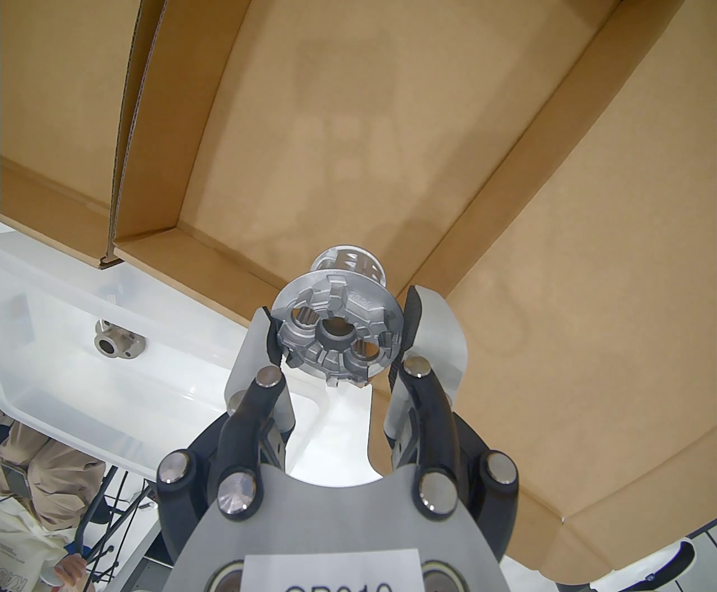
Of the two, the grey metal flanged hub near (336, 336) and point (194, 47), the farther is point (194, 47).
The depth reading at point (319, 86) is 182 mm.
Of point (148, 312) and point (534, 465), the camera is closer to point (534, 465).
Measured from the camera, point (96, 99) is 194 mm away.
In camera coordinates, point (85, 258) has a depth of 182 mm.
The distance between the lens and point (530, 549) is 192 mm.
